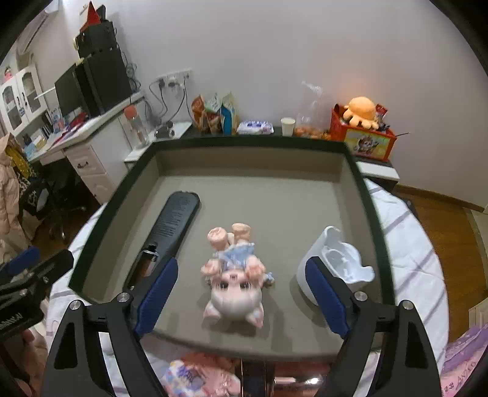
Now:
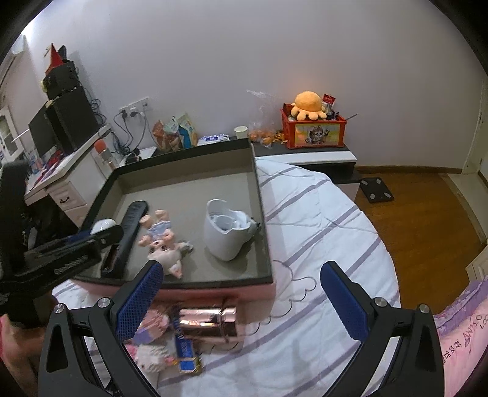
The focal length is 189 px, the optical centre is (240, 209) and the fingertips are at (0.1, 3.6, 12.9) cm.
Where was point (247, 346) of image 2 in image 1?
out of view
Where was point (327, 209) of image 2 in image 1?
[413, 249]
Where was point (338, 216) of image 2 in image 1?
[422, 259]
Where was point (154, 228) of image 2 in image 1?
[231, 252]
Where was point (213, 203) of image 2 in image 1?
[329, 233]
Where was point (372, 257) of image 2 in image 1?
[439, 307]
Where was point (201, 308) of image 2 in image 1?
[296, 378]
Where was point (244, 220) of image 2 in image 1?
[356, 259]
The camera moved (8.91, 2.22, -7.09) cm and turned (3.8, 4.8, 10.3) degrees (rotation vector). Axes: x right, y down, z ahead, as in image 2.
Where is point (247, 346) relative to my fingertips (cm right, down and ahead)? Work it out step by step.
Match in image 1: out of view, so can't triangulate
Depth ≈ 14.8 cm
Right of the camera ≈ 0.7 cm
Down from the camera ≈ 13.3 cm
From the fingertips = (right, down, depth) - fingertips = (0.7, 13.3, 14.8) - (0.1, 3.6, 12.9) = (0.6, 9.7, 1.9) cm
Between the fingers? no
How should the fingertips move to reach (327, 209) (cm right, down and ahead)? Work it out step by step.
Match in image 1: (413, 249)
Lens distortion: too large to triangulate
Depth ≈ 24.3 cm
Right of the camera ≈ 12.2 cm
Down from the camera ≈ 0.0 cm
From the fingertips = (right, down, depth) - fingertips = (12.2, 0.0, 24.3) - (0.1, 3.6, 12.9) = (12.1, -3.6, 11.4) cm
Between the fingers? no
